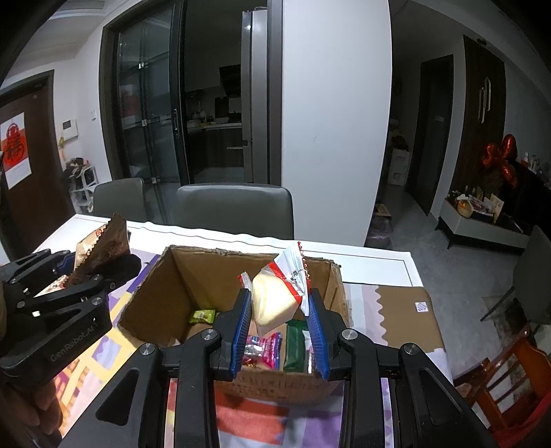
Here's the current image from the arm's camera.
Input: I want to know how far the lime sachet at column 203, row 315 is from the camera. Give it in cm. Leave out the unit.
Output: 33.4
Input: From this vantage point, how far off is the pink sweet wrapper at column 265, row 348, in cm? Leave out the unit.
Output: 28.3
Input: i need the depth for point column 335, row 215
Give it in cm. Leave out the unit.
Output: 133.9
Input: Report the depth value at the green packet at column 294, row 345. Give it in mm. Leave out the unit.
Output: 290
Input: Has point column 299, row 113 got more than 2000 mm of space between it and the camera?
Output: no
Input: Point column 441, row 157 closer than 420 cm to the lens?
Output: yes
